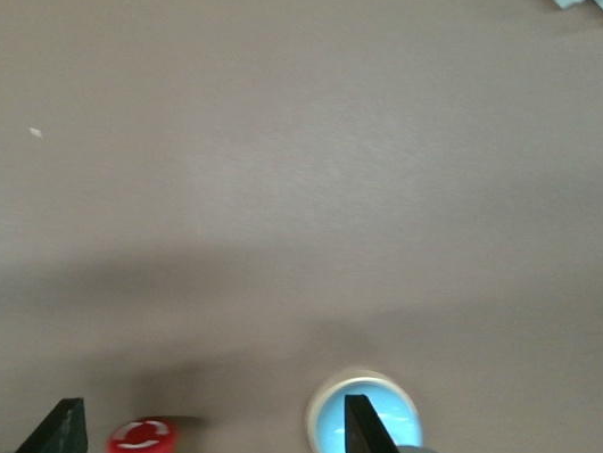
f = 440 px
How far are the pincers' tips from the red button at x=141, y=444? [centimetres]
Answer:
10.3 centimeters
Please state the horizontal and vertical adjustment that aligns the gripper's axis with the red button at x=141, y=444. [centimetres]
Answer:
4.5 centimeters left, then 5.9 centimeters down
